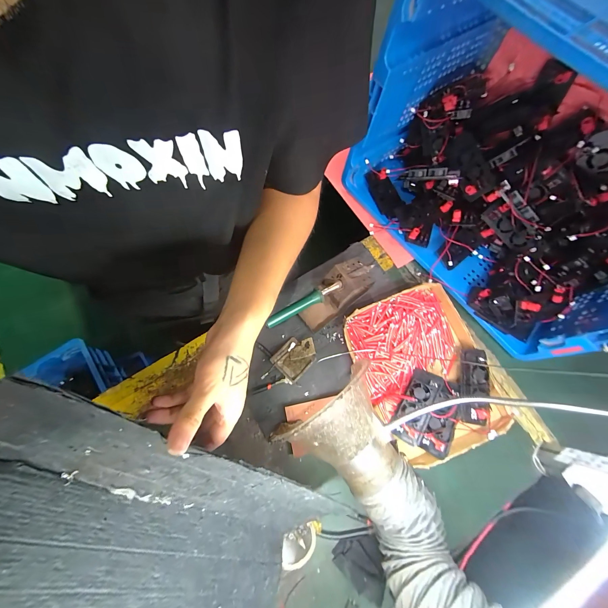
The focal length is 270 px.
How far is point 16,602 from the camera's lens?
0.20 meters

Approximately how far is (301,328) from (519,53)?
27.08 inches

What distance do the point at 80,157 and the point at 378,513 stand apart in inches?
21.89

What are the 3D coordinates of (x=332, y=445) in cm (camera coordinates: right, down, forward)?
(4.3, 21.3, 40.2)

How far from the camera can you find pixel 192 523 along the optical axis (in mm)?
337

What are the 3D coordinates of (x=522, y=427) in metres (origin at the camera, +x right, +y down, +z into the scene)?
(0.436, 0.247, 0.534)

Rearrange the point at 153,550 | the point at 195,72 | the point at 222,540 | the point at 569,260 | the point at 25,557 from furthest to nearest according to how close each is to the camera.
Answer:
the point at 569,260 → the point at 222,540 → the point at 153,550 → the point at 25,557 → the point at 195,72

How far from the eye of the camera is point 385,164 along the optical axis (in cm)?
71.7

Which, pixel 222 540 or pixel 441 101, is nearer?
pixel 222 540

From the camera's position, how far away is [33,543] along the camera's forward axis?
0.731 feet

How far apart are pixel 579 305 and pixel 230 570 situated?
0.73 m

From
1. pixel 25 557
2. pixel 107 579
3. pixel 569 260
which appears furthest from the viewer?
pixel 569 260

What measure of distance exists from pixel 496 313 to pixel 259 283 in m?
0.50

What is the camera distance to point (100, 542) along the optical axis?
0.849 feet

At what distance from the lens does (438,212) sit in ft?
2.04

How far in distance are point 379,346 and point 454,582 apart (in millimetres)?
349

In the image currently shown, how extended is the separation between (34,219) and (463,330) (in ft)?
2.22

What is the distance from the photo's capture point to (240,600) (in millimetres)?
349

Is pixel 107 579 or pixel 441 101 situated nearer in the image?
pixel 107 579

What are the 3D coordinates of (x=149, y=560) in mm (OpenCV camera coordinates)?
(-165, 275, 286)

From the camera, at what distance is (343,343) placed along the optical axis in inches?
22.94

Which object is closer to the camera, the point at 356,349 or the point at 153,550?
the point at 153,550

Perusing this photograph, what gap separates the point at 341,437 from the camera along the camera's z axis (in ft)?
1.30
